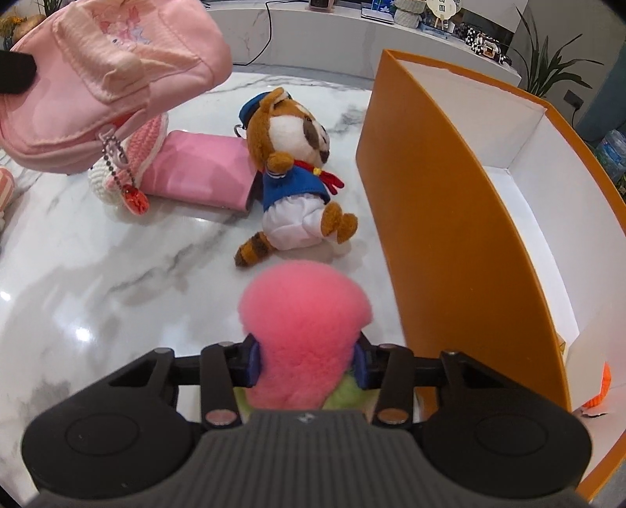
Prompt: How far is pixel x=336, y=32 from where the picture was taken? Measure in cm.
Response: 98.0 cm

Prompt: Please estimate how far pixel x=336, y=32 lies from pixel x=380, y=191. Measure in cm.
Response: 122.1 cm

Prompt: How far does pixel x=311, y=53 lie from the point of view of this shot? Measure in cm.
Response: 109.0 cm

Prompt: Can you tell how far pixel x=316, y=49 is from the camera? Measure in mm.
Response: 1069 mm

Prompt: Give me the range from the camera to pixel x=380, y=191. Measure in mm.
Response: 217 mm

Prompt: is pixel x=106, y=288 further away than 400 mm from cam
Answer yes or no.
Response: no

